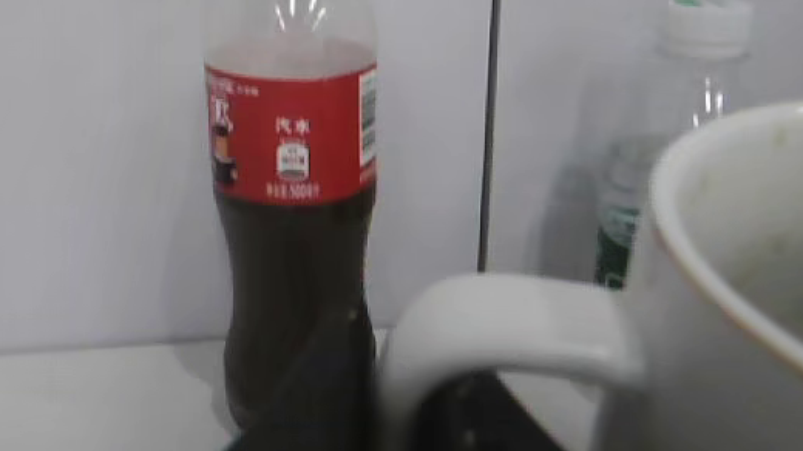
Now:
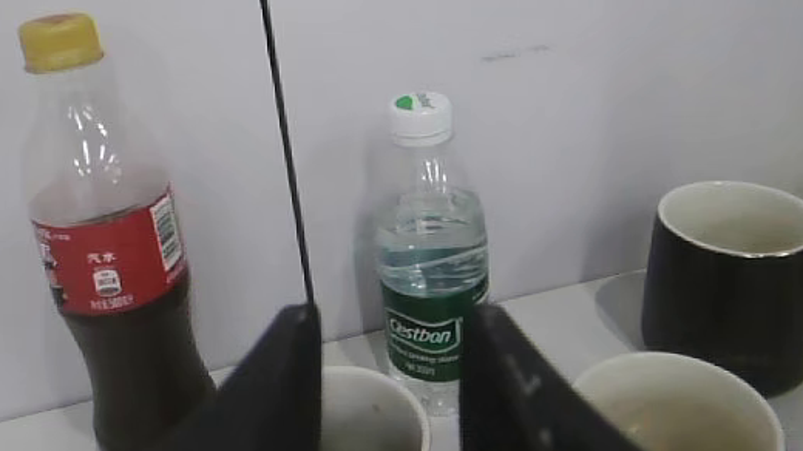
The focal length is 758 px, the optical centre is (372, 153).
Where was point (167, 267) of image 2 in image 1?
[362, 162]
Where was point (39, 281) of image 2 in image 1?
[177, 182]
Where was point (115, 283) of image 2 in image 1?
[302, 164]
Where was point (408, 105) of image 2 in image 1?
[691, 3]
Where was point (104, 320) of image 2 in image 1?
[276, 215]
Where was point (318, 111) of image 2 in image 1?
[540, 26]
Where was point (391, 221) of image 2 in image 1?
[637, 161]
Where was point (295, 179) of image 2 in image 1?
[494, 109]
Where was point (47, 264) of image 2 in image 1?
[217, 130]
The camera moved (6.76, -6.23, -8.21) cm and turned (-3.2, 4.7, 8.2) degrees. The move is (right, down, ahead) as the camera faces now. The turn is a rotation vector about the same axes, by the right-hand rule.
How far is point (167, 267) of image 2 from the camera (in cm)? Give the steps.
Same point in image 1: (362, 162)
Lens distortion: small
Without the rotation = (362, 162) rotated by (3.2, -4.7, -8.2) degrees = (298, 126)
Parallax in y = 126 - 267 = -141 px
Pixels from centre = 126 - 153 = -27 px
Depth = (focal length * move down - pixels from centre * move ahead) / parallax = (758 * (-6.23) - (-27) * (-8.21)) / (-141) = (-4722.34 - 221.67) / (-141) = -4944.01 / (-141) = 35.1 cm
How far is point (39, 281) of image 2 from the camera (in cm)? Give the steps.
Same point in image 1: (177, 182)
Lens distortion: small
Without the rotation = (177, 182) rotated by (3.2, -4.7, -8.2) degrees = (113, 173)
Parallax in y = 173 - 281 = -108 px
Pixels from centre = 173 - 153 = 20 px
Depth = (focal length * move down - pixels from centre * move ahead) / parallax = (758 * (-6.23) - 20 * (-8.21)) / (-108) = (-4722.34 - (-164.2)) / (-108) = -4558.14 / (-108) = 42.2 cm
